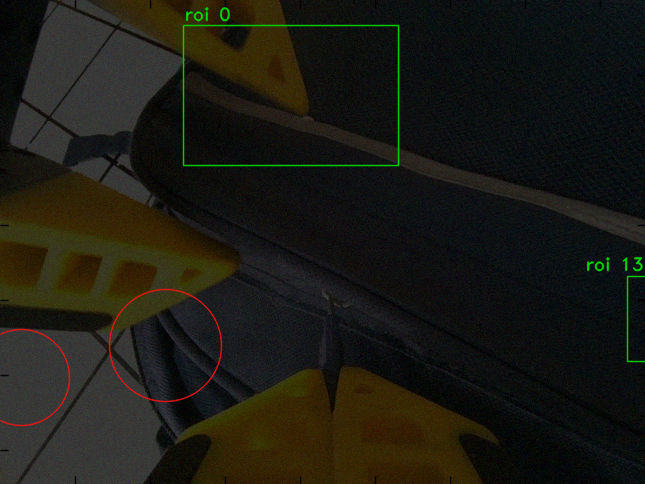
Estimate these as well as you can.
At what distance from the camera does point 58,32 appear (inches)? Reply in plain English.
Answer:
The depth is 14.8 inches.
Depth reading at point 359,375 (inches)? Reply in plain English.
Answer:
I'd estimate 3.3 inches.
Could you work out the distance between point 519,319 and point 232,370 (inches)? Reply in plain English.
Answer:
Roughly 3.7 inches in a straight line.
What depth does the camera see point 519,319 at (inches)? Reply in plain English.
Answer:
It's about 4.6 inches away.
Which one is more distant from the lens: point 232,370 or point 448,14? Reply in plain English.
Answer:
Looks like point 448,14.
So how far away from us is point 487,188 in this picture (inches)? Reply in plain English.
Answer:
Depth: 5.4 inches.
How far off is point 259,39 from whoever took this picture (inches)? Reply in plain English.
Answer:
Depth: 3.5 inches.
